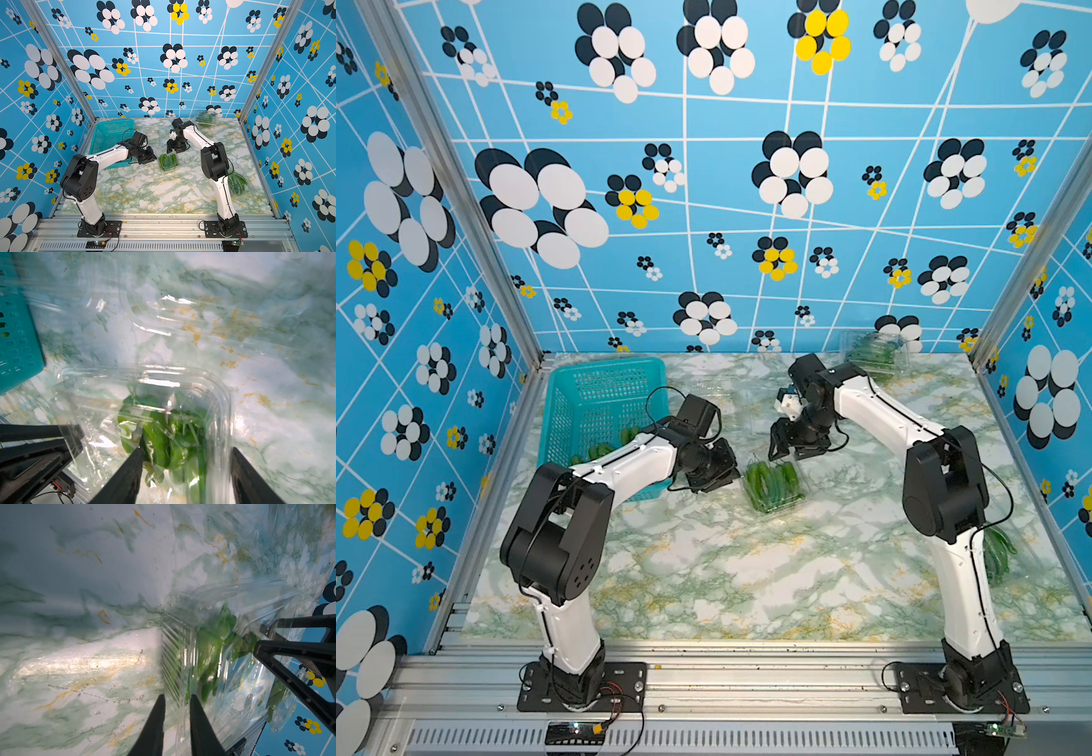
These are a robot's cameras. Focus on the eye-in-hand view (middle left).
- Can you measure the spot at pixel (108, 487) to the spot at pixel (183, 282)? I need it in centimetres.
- Just about 12.8 centimetres.
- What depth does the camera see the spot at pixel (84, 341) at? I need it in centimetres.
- 18.0 centimetres or so.
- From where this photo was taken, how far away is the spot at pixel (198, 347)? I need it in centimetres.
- I'd say 11.9 centimetres.
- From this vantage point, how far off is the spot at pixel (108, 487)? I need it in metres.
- 0.066 metres from the camera.
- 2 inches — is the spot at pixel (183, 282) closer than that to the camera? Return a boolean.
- False
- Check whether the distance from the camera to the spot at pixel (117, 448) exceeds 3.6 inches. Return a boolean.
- True
